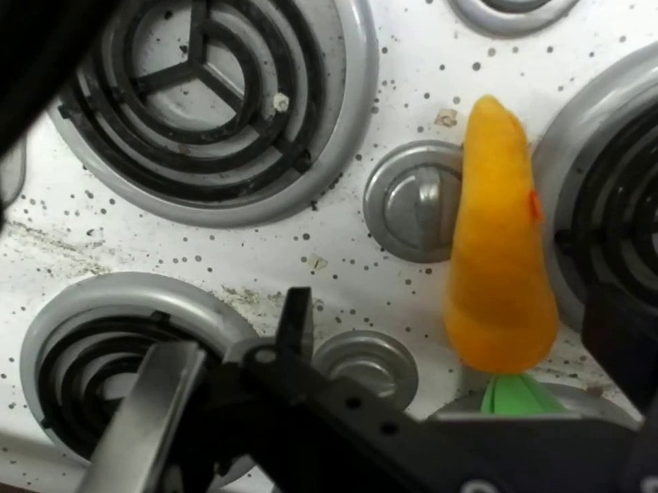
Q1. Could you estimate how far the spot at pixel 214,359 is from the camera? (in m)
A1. The camera is 0.244 meters from the spot at pixel 214,359.

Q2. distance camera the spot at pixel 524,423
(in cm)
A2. It's about 9.8 centimeters away.

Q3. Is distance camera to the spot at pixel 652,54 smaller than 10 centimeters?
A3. Nope.

